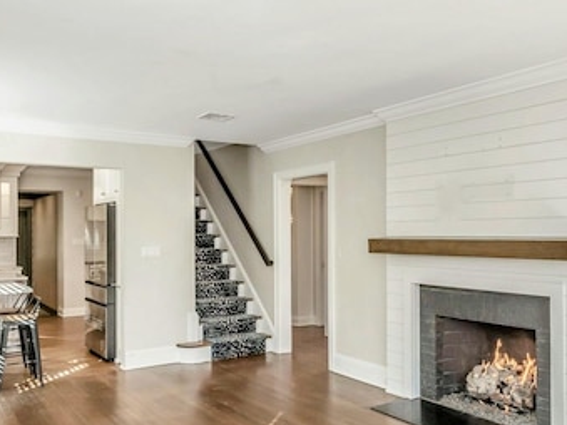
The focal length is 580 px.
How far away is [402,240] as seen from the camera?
187 inches

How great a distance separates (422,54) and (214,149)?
14.7 feet

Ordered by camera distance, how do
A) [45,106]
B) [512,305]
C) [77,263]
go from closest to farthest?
[512,305]
[45,106]
[77,263]

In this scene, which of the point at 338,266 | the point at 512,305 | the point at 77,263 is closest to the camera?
the point at 512,305

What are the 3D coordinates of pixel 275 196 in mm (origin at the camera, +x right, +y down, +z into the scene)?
(-93, -179, 6864)

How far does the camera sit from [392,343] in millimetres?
5050

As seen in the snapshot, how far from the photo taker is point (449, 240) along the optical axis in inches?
170

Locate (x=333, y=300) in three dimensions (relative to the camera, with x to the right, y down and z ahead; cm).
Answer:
(51, 90, 589)

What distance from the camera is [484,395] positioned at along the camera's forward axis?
458 cm

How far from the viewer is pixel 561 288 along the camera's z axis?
3.71 meters

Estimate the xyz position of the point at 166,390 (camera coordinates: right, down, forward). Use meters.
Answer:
(-1.04, 1.60, 5.20)

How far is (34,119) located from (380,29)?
3640 millimetres

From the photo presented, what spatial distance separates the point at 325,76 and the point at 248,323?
3788 mm

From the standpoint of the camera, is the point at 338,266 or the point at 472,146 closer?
the point at 472,146

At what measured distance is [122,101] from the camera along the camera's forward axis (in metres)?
4.75

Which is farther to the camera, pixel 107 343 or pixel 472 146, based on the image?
pixel 107 343

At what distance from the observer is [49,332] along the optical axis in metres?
8.55

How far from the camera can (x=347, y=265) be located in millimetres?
5771

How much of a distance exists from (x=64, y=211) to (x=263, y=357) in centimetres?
547

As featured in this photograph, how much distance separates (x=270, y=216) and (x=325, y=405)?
2.80 meters

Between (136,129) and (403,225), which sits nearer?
(403,225)

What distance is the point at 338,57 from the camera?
360 cm

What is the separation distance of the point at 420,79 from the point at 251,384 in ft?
10.2
